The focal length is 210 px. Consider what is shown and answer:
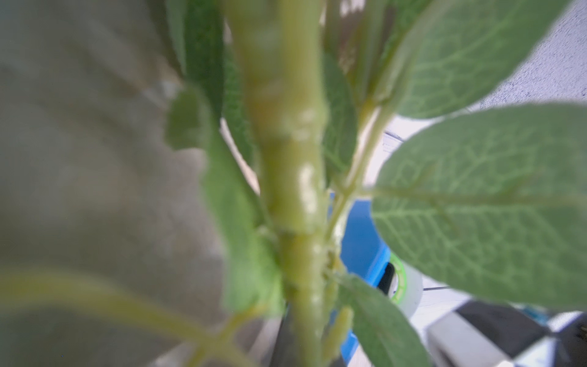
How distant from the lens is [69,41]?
0.120ft

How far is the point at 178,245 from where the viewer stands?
55 millimetres

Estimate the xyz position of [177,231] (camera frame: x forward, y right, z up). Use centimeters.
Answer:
(5.5, -3.2, -1.0)

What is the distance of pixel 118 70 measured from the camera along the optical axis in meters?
0.043

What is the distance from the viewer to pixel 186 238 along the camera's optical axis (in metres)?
0.058

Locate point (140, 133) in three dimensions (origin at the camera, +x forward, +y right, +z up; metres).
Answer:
(0.047, -0.036, 0.012)

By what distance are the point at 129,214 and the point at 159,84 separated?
0.031 m

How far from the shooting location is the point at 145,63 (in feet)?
0.156

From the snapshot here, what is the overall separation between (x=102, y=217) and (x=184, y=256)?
2.1 centimetres

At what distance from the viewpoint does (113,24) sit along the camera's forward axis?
42 mm

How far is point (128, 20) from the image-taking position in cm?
4.4

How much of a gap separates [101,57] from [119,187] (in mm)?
24

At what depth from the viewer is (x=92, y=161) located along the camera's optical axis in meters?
0.040

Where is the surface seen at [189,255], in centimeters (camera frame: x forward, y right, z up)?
(5.8, -3.1, -1.8)

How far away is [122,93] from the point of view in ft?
0.143
